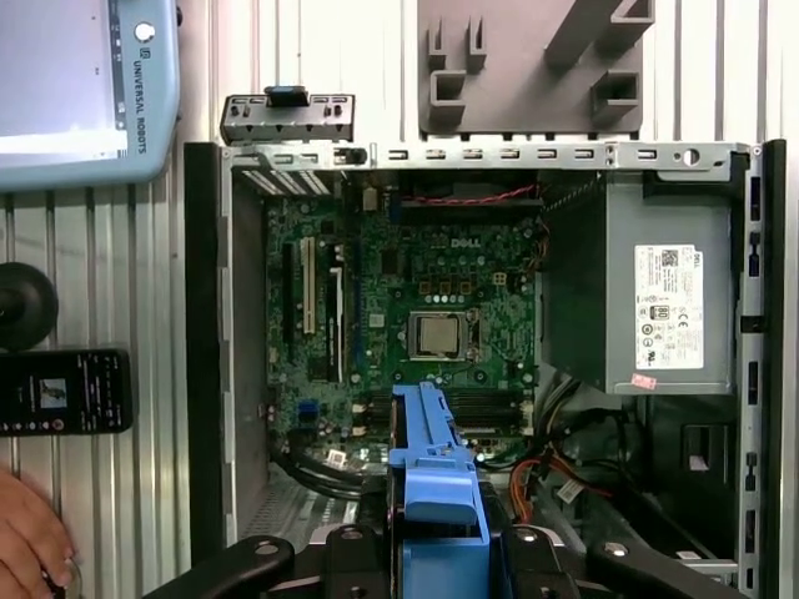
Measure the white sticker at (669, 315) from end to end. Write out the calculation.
Physical size: about 7.7 cm
Edges: (669, 245), (669, 368)
Size in pixels = 368 - 245 = 123 px
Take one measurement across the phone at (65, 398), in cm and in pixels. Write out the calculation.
Physical size: about 7.9 cm
Edges: (64, 351), (67, 435)
Size in pixels = sqrt((67 - 64)^2 + (435 - 351)^2) = 84 px
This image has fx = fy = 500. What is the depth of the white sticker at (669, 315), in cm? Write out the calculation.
Depth = focal length * physical size / size in pixels = 500 * 7.7 / 123 = 31.3 cm
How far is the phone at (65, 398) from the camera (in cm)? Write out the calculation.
Depth = focal length * physical size / size in pixels = 500 * 7.9 / 84 = 47.0 cm
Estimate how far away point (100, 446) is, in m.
0.471
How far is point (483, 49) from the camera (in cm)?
43.0
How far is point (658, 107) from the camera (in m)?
0.459
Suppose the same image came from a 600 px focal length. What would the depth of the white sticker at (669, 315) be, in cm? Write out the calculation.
Depth = focal length * physical size / size in pixels = 600 * 7.7 / 123 = 37.6 cm
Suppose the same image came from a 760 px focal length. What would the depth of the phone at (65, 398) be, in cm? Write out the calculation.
Depth = focal length * physical size / size in pixels = 760 * 7.9 / 84 = 71.5 cm
